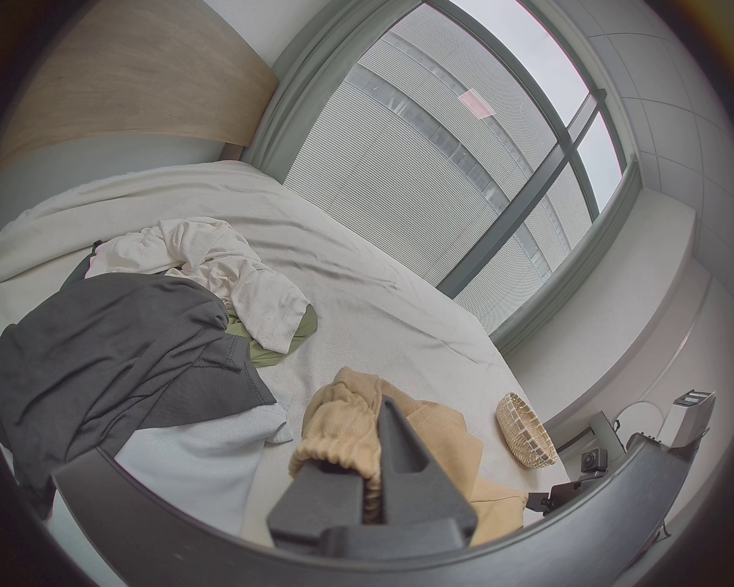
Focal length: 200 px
[request] Which one is less deep in the scene, point column 465, row 214 or point column 325, row 353? Answer in JSON.
[reply] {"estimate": "point column 325, row 353"}
[request] Which one is less deep in the scene, point column 534, row 395 or point column 494, row 150? Answer in JSON.
[reply] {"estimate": "point column 494, row 150"}
[request] Which one is less deep in the scene, point column 410, row 261 or point column 261, row 300? Answer in JSON.
[reply] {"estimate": "point column 261, row 300"}
[request] Guess how far point column 413, row 249 is from the lens. Give it in m. A rough figure will do. Answer in JSON.
[reply] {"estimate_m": 1.3}
